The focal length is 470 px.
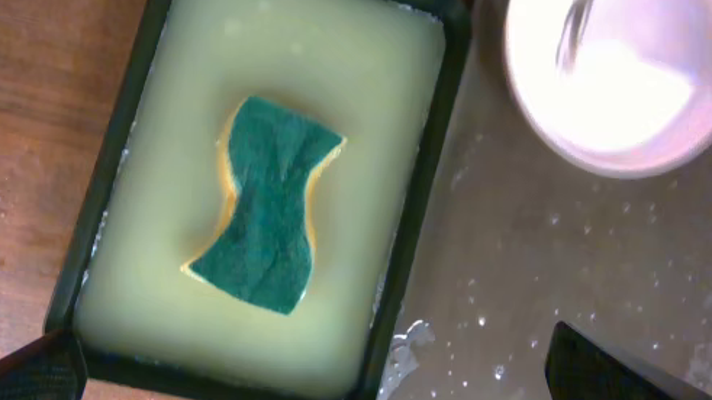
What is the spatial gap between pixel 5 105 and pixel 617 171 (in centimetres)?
41.6

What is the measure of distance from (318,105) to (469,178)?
11.8 cm

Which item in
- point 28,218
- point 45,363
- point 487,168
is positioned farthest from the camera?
point 487,168

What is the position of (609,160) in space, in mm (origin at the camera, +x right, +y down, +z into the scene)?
(185, -29, 358)

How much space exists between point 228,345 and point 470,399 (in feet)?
0.561

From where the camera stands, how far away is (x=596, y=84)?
1.191 ft

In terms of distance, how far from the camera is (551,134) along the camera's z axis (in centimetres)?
34.1

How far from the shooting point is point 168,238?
0.289 metres

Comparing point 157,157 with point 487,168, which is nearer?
point 157,157

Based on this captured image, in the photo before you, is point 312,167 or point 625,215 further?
point 625,215

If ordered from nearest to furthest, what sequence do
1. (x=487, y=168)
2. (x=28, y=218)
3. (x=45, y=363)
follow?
1. (x=45, y=363)
2. (x=28, y=218)
3. (x=487, y=168)

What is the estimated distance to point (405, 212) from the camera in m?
0.328

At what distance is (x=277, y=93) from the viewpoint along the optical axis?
0.308 m

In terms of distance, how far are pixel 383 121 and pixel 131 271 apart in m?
0.191

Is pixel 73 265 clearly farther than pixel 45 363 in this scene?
Yes

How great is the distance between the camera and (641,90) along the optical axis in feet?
1.221

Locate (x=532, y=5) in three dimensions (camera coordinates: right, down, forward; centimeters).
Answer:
(12.4, -13.8, 33.7)

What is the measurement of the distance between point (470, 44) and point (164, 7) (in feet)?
0.692

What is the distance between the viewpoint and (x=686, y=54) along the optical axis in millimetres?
373

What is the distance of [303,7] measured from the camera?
313 mm

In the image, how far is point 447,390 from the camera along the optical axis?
33.2cm

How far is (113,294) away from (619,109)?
38.1cm

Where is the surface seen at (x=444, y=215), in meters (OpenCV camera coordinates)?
(0.061, 0.010, 0.335)
